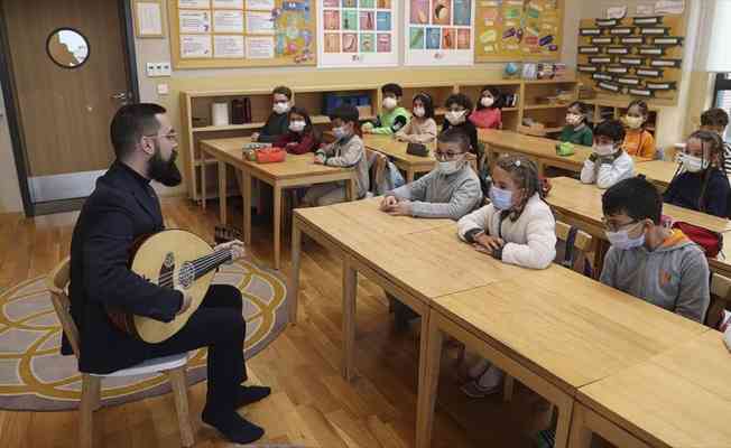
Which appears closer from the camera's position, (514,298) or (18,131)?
(514,298)

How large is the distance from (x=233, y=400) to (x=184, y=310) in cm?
48

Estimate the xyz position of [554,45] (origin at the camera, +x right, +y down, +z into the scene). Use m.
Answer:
(2.52, -2.38, 7.75)

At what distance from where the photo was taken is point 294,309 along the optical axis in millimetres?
3229

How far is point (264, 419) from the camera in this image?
8.01 feet

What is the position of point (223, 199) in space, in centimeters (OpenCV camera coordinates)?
(-121, -21, 496)

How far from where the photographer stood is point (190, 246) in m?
2.11

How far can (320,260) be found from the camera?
4223 millimetres

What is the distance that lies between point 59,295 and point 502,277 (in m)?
1.51

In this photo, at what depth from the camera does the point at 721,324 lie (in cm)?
212

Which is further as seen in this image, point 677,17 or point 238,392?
point 677,17

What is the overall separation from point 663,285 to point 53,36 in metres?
5.63

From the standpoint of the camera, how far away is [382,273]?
2205mm

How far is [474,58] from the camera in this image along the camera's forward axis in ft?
23.6

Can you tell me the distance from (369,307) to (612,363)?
2043 millimetres

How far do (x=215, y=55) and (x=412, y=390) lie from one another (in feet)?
13.6

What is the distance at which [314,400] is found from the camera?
8.44ft

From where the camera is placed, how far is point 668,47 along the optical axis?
6.53m

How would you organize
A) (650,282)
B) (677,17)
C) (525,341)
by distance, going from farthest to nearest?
(677,17) > (650,282) > (525,341)

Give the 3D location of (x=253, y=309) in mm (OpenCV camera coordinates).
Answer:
(-659, 507, 3438)

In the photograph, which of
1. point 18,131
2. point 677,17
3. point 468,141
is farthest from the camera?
point 677,17

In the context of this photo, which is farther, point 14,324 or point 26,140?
point 26,140

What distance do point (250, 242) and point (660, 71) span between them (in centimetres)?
512
